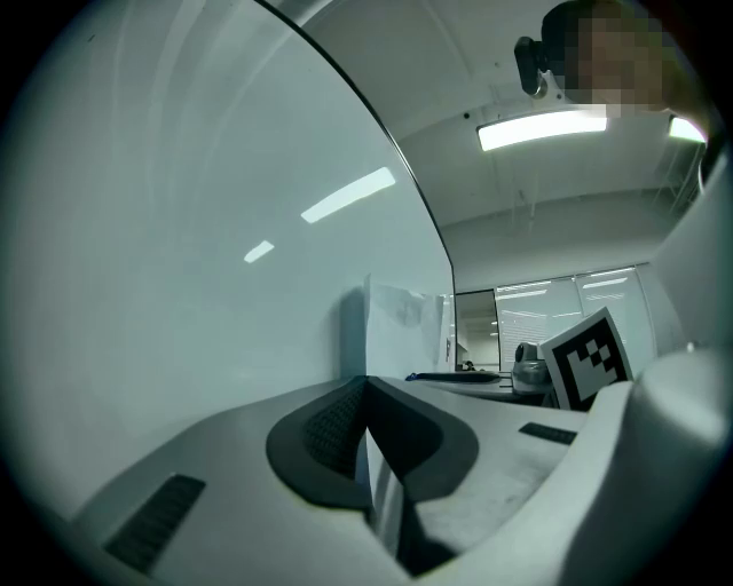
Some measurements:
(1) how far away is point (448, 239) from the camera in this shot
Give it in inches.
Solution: 106.4 in
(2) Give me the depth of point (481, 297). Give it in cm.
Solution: 227.0 cm
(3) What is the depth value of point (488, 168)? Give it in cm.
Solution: 158.1 cm
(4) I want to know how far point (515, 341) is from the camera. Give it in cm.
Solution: 173.4 cm
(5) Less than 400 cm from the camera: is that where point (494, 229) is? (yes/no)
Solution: yes
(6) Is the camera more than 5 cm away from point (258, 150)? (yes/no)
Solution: yes
